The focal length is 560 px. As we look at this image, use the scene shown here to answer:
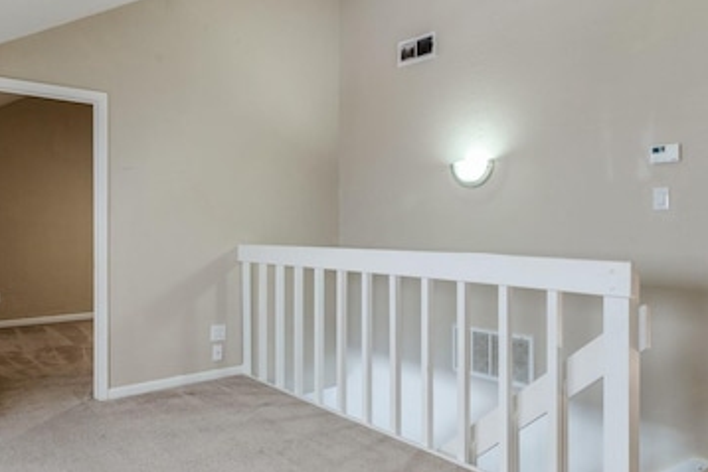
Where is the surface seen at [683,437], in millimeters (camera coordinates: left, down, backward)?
(-1543, 946, -2676)

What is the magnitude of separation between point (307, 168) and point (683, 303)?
8.83ft

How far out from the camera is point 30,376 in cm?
391

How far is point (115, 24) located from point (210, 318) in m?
1.96

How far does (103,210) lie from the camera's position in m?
3.38

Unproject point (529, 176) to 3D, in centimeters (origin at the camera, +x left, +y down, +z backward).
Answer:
(-101, -35, -329)

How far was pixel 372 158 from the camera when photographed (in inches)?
169

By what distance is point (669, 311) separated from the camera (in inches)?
107

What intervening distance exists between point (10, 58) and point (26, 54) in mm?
86

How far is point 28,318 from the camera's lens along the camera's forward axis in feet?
19.6

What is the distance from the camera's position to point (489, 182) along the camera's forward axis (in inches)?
138

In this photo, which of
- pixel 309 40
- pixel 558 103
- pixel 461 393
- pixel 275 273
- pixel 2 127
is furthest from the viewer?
pixel 2 127

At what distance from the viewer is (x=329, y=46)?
4521mm

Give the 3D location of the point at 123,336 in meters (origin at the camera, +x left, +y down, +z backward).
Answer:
(1.42, 0.62, -3.45)

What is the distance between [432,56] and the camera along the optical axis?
152 inches

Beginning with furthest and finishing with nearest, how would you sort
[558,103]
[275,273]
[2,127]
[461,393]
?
[2,127]
[275,273]
[558,103]
[461,393]

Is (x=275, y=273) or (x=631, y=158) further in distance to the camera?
(x=275, y=273)

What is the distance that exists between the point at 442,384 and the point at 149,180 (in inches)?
92.3

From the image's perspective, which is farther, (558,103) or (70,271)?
(70,271)

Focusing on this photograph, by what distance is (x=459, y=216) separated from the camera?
3684 mm

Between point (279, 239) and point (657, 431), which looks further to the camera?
point (279, 239)

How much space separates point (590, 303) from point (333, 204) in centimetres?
217

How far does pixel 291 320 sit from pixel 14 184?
382 centimetres
